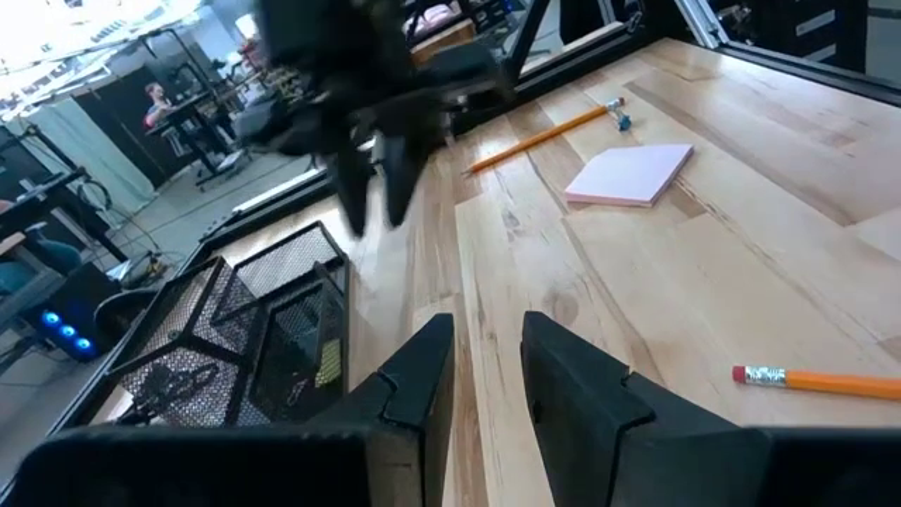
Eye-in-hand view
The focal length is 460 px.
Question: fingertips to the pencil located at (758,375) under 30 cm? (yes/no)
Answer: Yes

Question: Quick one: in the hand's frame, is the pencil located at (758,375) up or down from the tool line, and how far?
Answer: 6.4 cm down

